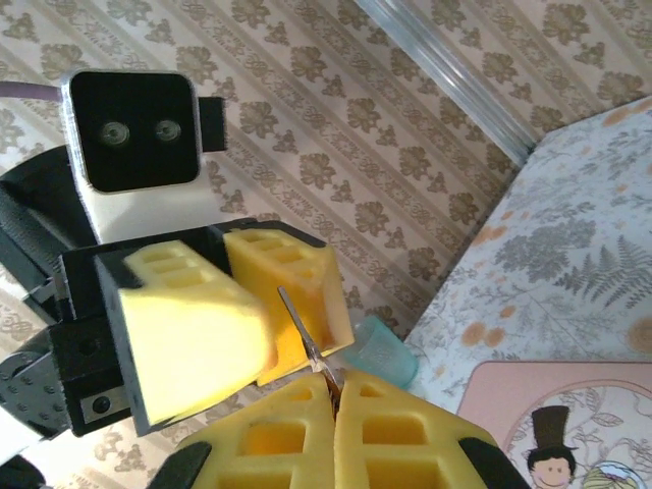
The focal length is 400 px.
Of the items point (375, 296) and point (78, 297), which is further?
point (375, 296)

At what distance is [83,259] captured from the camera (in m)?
0.135

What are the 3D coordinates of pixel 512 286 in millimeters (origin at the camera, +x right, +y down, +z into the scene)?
(248, 57, 534)

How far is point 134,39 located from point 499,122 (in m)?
0.686

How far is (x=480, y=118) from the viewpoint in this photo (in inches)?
31.45

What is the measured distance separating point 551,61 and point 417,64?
239mm

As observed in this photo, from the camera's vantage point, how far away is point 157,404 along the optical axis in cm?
9.4

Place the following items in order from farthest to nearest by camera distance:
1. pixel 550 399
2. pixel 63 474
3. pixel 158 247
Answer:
pixel 63 474, pixel 550 399, pixel 158 247

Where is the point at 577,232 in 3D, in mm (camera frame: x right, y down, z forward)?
(316, -15, 503)

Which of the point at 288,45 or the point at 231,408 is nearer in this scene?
the point at 231,408

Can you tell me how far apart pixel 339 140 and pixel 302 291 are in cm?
66.3

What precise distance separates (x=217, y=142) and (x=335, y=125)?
59.2 cm

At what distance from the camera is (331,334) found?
0.330 ft

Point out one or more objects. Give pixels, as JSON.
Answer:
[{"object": "thin silver key", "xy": [304, 331]}]

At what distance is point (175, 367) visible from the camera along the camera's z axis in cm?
9.2

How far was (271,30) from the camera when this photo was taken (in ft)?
2.310

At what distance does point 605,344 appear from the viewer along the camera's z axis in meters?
0.370

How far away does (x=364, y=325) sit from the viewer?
59.5cm
